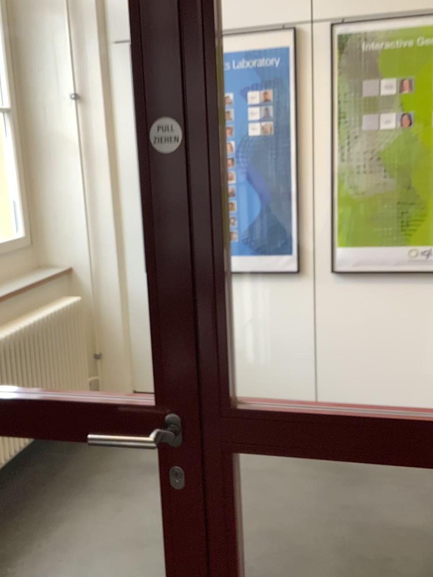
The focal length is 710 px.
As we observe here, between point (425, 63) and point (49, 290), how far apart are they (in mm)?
2385

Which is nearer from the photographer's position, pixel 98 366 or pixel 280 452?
pixel 280 452

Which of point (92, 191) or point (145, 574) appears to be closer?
point (145, 574)

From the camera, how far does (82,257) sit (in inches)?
169

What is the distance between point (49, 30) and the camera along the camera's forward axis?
13.2 ft

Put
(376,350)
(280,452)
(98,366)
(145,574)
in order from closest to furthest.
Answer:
(280,452) < (145,574) < (376,350) < (98,366)

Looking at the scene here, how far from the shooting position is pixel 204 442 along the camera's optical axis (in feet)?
4.49

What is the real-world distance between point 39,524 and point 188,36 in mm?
2435

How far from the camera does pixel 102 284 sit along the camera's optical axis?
14.1 ft

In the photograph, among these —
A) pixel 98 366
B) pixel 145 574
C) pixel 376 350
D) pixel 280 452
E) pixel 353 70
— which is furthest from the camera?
pixel 98 366

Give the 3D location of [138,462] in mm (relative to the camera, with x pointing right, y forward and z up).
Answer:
(-401, 3622, -895)

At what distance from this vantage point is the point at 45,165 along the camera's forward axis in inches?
166

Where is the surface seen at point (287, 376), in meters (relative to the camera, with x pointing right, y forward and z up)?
(0.41, 4.16, -0.51)

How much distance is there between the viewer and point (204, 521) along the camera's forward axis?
1427 millimetres

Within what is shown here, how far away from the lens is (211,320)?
1.35 metres

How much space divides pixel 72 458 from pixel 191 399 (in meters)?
2.53

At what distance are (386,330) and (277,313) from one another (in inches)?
23.9

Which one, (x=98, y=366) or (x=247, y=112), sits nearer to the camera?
(x=247, y=112)

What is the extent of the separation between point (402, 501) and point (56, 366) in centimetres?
189

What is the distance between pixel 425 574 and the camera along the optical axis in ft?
8.62

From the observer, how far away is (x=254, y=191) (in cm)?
397

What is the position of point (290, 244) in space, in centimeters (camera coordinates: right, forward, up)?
(41, 398, 24)

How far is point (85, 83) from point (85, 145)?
35 centimetres
